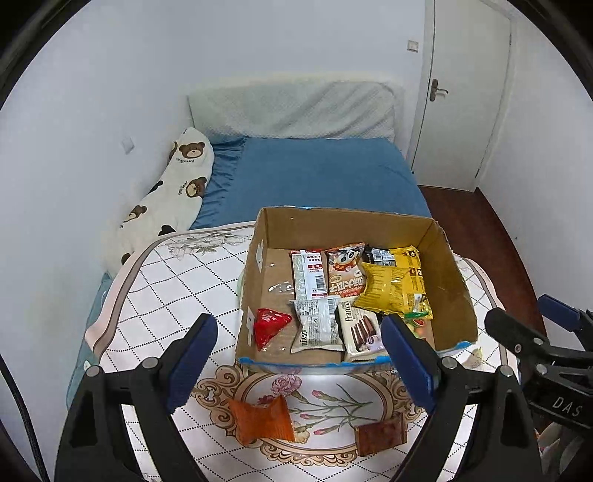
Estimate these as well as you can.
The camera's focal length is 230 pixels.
From the lens, the open cardboard box at (449, 270) is about 327 mm away.
Of the blue bed at (314, 179) and the table at (177, 282), the camera is farther from the blue bed.
The camera is separated from the surface at (198, 125) by 1363 mm.
The distance from the open cardboard box at (449, 270) to the white Franzzi pack at (361, 330) is 183 mm.
The distance from the camera to the yellow bag at (385, 290) is 321 mm.
Comparing the white Franzzi pack at (361, 330) and the white door at (463, 93), the smaller distance from the camera belongs to the white Franzzi pack.
